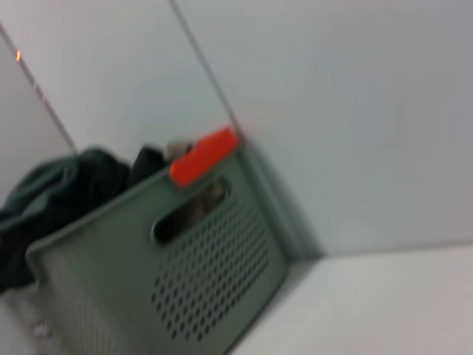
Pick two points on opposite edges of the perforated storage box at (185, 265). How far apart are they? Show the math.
Actual size ≈ 27.9 cm
Opposite edges: (53, 332), (274, 221)
Size in the image = √((274 - 53)² + (332 - 221)²) = 247 px
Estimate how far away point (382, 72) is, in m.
0.401
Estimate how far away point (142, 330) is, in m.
0.432
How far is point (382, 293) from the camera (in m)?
0.434
